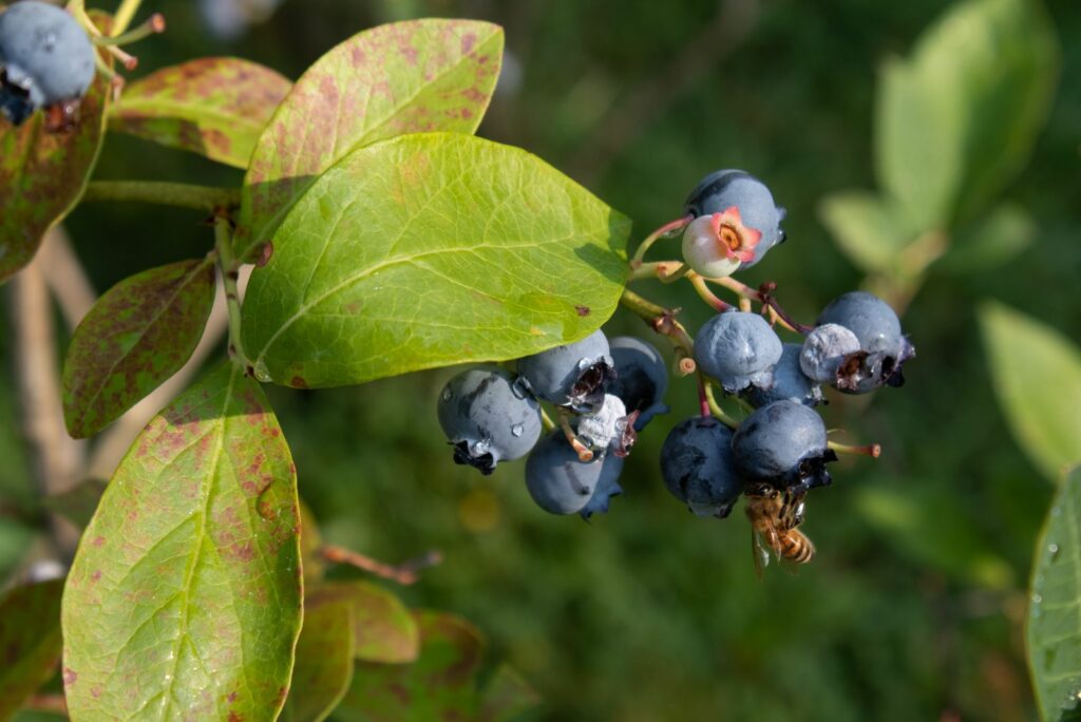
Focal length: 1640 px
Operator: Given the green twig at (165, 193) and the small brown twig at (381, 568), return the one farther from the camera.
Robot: the small brown twig
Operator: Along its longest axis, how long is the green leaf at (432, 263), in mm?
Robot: 53 millimetres
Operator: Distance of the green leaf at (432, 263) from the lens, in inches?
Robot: 8.6 inches
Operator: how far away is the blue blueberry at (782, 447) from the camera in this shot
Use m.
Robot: 0.226 metres
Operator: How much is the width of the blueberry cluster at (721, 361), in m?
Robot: 0.067 metres
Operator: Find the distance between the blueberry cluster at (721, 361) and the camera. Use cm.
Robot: 22.9 centimetres
